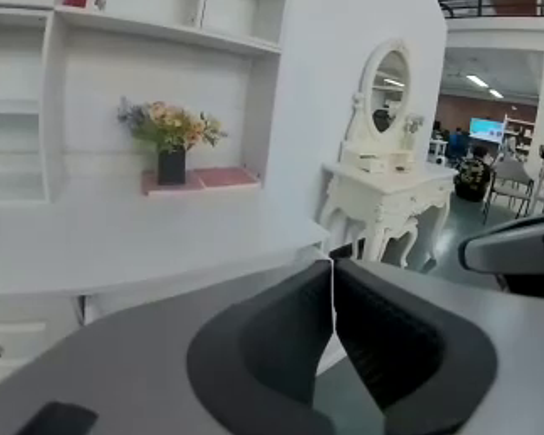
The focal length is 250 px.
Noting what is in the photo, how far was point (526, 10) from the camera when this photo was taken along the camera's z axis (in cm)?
169.4

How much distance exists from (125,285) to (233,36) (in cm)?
72.4

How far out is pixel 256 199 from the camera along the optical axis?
0.89 m

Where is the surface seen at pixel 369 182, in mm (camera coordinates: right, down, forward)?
(474, -156, 1175)

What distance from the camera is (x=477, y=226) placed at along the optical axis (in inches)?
95.37

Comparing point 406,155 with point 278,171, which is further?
point 406,155

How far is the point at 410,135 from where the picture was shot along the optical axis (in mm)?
1591

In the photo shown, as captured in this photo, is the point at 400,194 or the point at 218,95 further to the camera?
the point at 400,194

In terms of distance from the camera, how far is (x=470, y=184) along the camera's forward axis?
3109mm

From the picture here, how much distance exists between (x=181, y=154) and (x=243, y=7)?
2.129 ft

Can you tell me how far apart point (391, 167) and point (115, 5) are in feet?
5.21

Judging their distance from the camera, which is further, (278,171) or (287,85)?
(278,171)

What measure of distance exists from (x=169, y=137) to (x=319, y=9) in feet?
3.18

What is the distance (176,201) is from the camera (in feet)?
2.66

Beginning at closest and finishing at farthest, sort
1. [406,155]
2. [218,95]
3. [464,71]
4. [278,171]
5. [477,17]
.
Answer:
[218,95], [278,171], [406,155], [477,17], [464,71]

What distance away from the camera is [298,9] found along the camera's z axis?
0.92 m

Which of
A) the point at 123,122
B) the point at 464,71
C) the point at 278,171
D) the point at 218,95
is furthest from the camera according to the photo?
the point at 464,71

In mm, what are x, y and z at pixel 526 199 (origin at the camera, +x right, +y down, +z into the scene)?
(3011, 6, 2154)

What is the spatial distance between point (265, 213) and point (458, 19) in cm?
452.5

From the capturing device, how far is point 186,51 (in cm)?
82.6

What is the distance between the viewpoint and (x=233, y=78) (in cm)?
95.8

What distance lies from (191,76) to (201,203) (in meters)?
0.49

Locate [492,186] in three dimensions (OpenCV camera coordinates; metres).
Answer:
(2.749, -0.227, 2.458)
